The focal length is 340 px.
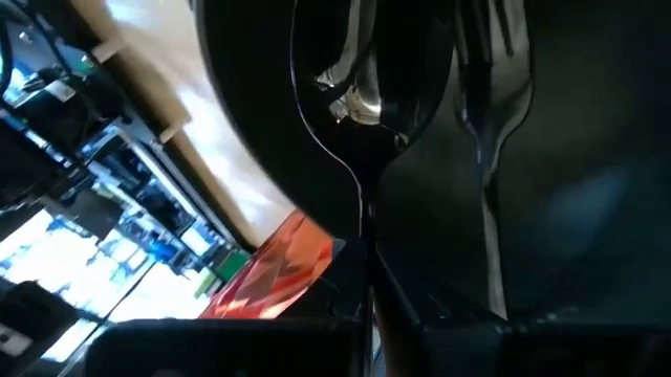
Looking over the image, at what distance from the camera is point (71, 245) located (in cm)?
271.4

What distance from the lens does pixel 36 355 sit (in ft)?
0.713

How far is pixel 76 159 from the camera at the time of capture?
32.6 centimetres

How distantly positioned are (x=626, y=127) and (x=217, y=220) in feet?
1.837

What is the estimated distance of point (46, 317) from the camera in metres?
0.230

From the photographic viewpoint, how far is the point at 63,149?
32.1 centimetres

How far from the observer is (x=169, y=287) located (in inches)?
130.01

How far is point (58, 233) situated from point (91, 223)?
130.5cm

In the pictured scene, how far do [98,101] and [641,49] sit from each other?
41.6cm

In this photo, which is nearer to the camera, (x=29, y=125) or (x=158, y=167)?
(x=29, y=125)

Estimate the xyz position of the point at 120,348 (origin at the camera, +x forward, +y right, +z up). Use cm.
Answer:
(3.5, -2.3, -1.6)

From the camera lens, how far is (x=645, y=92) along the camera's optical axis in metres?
0.109

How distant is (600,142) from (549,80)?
0.031 meters

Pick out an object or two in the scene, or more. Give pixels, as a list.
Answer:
- black spoon (351, 78)
- black fork (491, 94)

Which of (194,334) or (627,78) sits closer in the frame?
(194,334)

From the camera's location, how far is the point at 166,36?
0.838 ft

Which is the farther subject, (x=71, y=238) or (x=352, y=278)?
(x=71, y=238)

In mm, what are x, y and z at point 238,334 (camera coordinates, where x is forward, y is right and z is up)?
(34, -10, -15)
